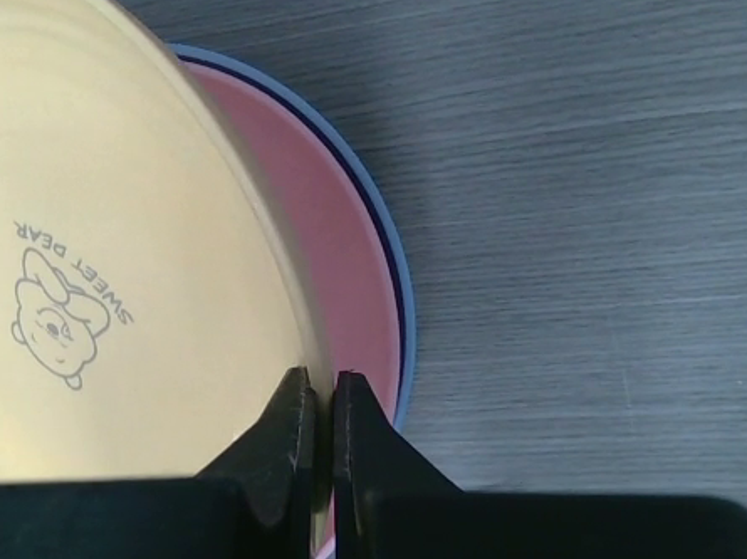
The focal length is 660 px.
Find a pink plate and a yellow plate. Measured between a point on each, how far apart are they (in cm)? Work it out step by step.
Pink plate: at (348, 282), depth ≈ 20.0 cm
Yellow plate: at (36, 225), depth ≈ 18.1 cm
Gap in the image plane ≈ 8.8 cm
Depth gap = 20.0 - 18.1 = 1.9 cm
Total distance = √(gap in the image plane² + depth gap²) = √(8.8² + 1.9²) = 9.0 cm
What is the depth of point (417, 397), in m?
0.253
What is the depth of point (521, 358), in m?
0.242
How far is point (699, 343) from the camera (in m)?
0.228
